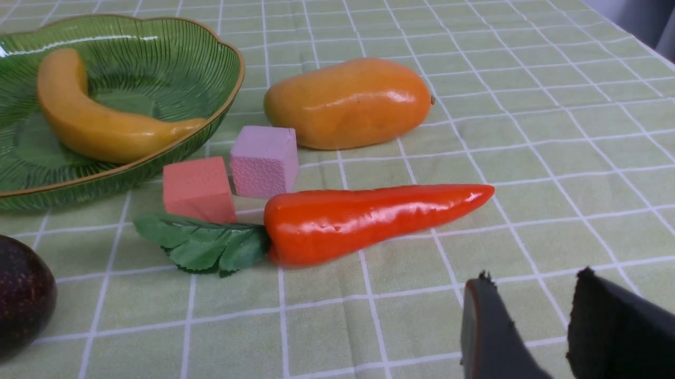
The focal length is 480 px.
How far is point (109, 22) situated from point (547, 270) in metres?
0.421

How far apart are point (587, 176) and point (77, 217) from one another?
348 mm

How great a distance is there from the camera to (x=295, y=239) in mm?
257

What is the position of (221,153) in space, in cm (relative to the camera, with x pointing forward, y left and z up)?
(36.1, 9.5, 3.4)

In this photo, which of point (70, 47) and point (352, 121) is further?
point (70, 47)

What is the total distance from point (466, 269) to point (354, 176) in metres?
0.106

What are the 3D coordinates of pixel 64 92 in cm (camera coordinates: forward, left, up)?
(35.9, 21.1, 7.9)

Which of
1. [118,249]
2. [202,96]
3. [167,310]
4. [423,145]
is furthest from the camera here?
[202,96]

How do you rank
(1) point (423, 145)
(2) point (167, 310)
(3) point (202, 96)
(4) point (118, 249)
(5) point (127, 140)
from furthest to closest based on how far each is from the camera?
(3) point (202, 96) > (1) point (423, 145) > (5) point (127, 140) > (4) point (118, 249) > (2) point (167, 310)

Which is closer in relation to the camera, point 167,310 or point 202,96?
point 167,310

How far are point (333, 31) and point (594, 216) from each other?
33.5 cm

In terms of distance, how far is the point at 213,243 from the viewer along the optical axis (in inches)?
9.95

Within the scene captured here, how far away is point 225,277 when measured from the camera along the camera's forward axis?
276mm

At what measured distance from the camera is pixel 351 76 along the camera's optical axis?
0.344m

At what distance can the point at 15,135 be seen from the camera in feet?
1.234

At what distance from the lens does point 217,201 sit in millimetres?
285

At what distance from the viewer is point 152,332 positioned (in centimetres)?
25.0

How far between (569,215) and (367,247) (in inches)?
5.36

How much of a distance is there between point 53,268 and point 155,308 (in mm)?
74

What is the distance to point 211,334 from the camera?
249mm

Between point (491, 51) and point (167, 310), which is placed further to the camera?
point (491, 51)

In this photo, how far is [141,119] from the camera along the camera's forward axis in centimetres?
34.3

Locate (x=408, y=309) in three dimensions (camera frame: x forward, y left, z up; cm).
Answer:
(26.0, -3.3, -6.0)
